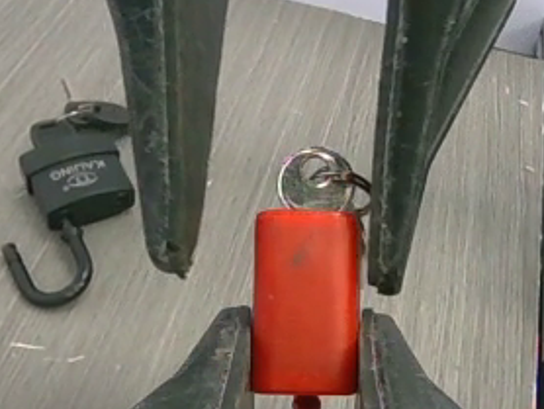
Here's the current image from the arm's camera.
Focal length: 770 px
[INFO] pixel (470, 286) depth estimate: 45.4 centimeters
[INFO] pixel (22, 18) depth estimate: 60.0 centimeters
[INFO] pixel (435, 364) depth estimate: 41.2 centimeters
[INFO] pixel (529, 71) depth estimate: 61.8 centimeters
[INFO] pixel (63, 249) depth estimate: 44.5 centimeters
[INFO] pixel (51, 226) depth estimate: 44.4 centimeters
